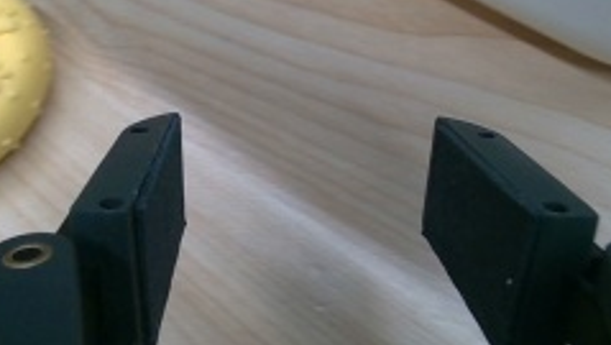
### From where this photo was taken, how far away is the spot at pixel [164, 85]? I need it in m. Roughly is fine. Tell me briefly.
0.16 metres, roughly.

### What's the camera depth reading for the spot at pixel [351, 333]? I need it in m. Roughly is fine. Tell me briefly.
0.13 metres from the camera.

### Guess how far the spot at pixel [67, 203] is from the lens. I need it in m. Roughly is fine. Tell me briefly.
Depth: 0.14 metres.

